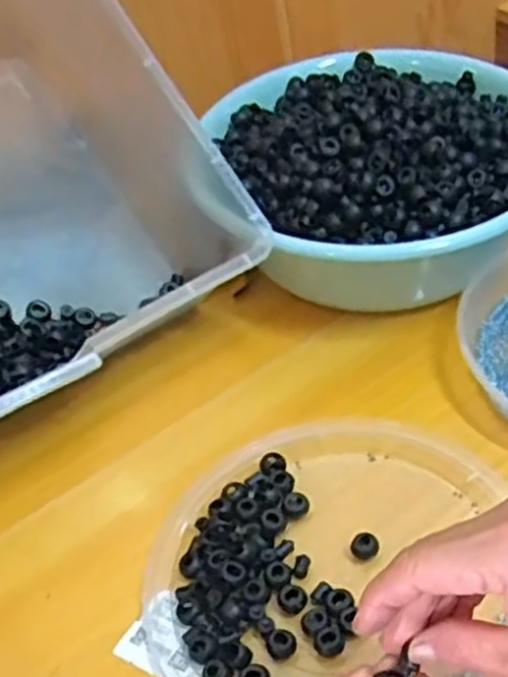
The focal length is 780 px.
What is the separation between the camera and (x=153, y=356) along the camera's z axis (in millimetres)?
654

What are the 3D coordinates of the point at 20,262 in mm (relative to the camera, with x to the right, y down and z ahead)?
(-179, -53, 665)

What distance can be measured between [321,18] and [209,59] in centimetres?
18.1

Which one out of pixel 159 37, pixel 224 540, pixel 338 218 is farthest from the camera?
pixel 159 37

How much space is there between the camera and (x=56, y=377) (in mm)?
499

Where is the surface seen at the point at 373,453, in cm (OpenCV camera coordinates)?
(8.3, 8.0, 53.0)

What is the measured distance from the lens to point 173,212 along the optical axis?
26.10 inches

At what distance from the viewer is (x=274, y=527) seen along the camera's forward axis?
0.493 meters

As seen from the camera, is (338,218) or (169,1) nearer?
(338,218)

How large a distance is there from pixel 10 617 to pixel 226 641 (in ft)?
0.463

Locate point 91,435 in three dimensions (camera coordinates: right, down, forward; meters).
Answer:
(-0.122, 0.078, 0.617)

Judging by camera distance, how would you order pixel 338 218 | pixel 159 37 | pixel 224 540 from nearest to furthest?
pixel 224 540, pixel 338 218, pixel 159 37

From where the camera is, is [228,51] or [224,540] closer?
[224,540]

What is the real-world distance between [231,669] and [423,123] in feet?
1.420

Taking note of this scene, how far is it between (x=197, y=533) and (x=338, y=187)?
268mm

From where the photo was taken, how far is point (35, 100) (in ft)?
2.337

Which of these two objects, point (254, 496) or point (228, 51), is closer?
point (254, 496)

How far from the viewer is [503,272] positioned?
0.622 meters

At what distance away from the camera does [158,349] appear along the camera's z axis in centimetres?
65.6

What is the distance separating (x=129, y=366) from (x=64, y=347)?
5.1 cm

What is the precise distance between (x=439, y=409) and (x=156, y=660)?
10.36 inches

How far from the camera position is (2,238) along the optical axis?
0.665 metres

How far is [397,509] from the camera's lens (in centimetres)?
50.2
